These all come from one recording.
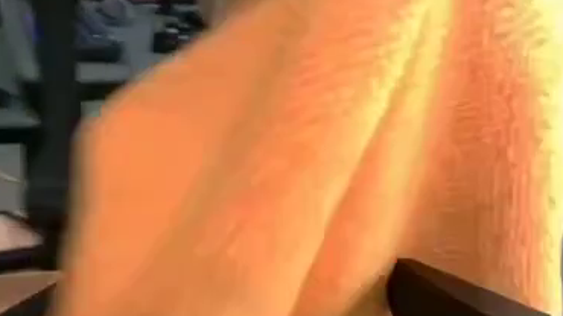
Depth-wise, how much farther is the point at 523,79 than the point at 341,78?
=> about 20 mm
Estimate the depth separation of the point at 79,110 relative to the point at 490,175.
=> about 388 mm
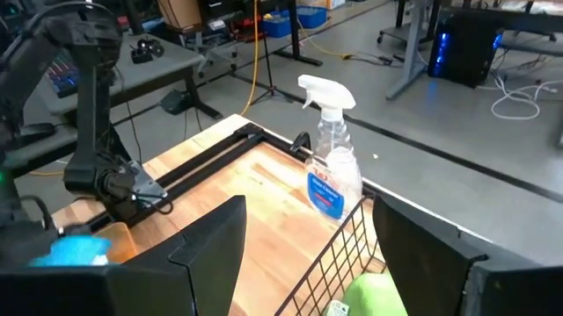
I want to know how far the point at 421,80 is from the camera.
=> about 2811 mm
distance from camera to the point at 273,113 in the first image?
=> about 88 mm
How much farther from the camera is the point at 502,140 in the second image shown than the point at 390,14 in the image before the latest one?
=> 1923 mm
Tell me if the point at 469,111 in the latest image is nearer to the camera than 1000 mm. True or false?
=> false
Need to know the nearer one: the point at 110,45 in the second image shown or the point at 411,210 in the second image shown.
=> the point at 411,210 in the second image shown
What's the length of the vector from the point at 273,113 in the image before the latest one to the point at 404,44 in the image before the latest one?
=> about 28 mm
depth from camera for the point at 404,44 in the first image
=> about 96 mm
